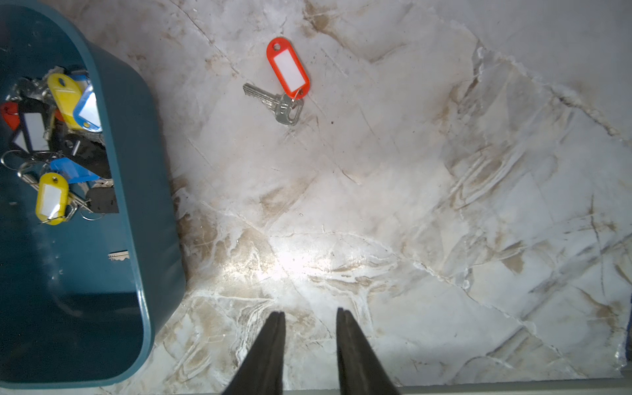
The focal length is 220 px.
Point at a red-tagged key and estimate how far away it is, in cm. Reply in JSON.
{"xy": [284, 61], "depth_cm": 18.4}
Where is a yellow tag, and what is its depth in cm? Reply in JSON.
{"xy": [64, 88], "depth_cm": 17.6}
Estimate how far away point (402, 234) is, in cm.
20.6
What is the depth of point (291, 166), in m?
0.199
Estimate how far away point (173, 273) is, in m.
0.193
